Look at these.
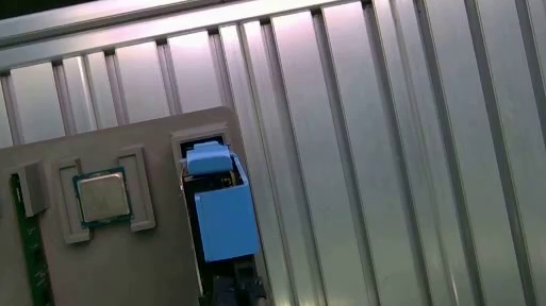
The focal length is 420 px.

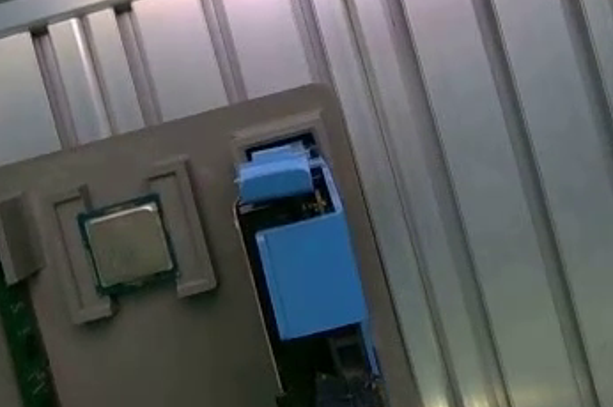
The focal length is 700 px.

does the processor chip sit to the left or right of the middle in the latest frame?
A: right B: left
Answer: B: left
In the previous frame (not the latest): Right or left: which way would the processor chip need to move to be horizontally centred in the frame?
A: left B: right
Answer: B: right
